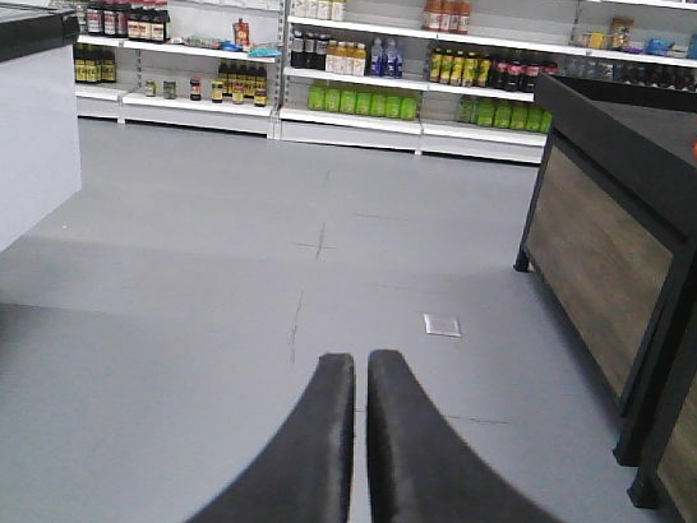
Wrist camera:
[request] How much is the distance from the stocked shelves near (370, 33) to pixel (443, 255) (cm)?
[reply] About 198.0 cm.
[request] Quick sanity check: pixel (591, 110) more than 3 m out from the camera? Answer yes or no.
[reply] No.
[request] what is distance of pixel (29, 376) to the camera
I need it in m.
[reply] About 1.650 m.
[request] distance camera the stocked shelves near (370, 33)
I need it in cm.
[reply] About 396.1 cm.
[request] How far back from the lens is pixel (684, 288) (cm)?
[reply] About 132.4 cm.
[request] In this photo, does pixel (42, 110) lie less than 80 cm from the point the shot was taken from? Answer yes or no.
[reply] No.
